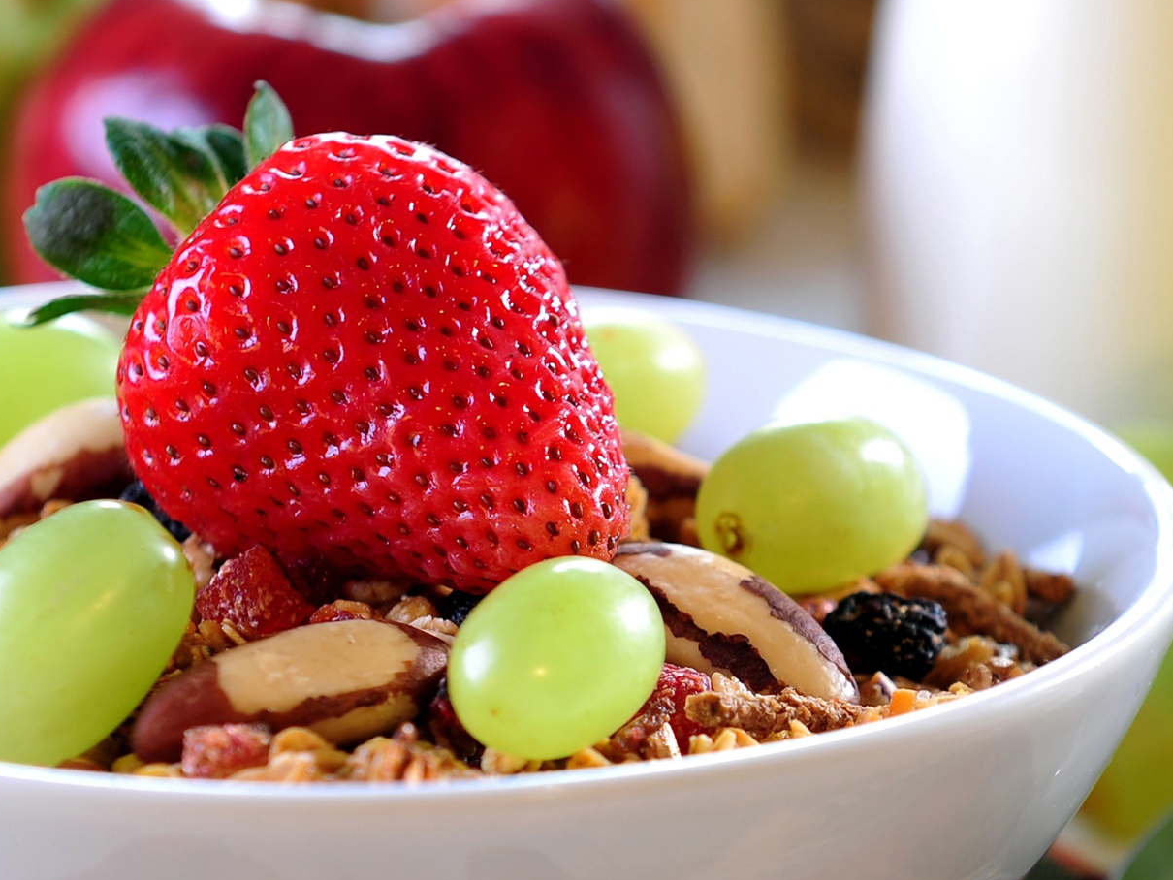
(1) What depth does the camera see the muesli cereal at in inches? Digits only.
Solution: 11.8
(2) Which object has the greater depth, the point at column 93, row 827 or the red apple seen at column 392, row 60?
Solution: red apple seen at column 392, row 60
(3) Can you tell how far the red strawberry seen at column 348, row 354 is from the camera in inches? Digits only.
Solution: 11.6
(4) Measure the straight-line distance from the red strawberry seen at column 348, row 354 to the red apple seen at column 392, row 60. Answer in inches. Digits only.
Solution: 7.0
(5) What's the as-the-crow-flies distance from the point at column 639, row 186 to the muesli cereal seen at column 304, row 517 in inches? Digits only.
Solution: 7.9
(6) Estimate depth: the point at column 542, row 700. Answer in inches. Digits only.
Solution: 10.8
